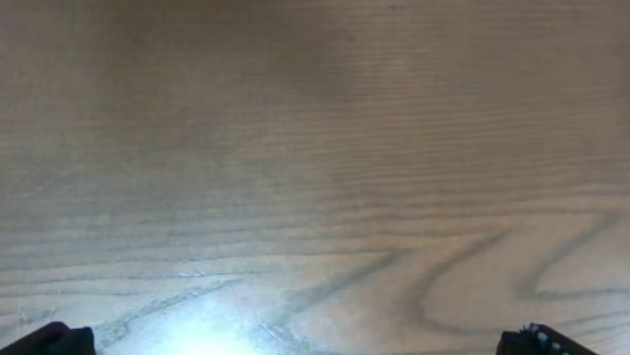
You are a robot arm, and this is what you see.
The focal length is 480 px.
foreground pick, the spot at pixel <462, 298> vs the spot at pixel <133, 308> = spot at pixel <133, 308>
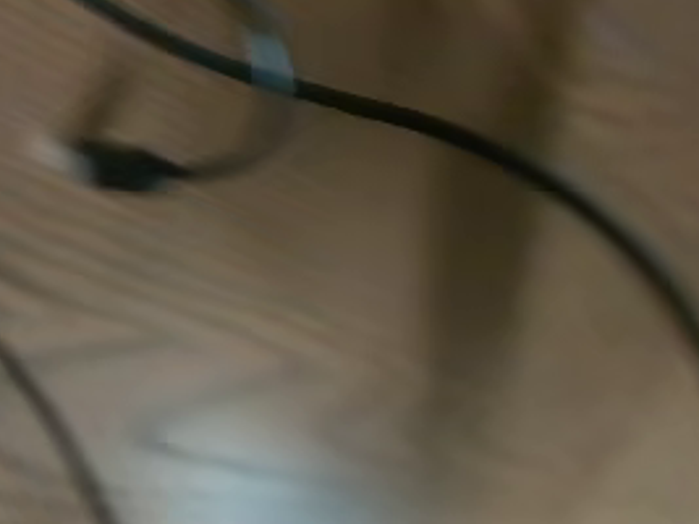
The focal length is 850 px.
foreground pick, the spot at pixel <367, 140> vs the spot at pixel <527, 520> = spot at pixel <367, 140>
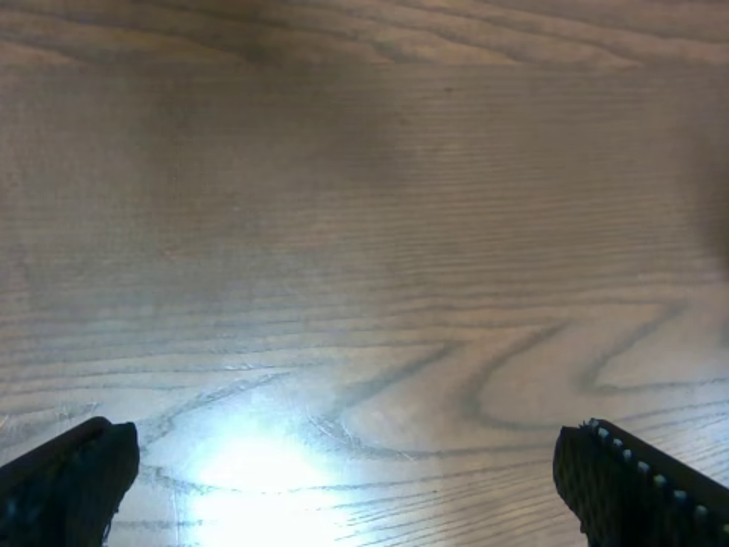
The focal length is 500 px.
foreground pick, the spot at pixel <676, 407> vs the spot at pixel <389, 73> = spot at pixel <389, 73>
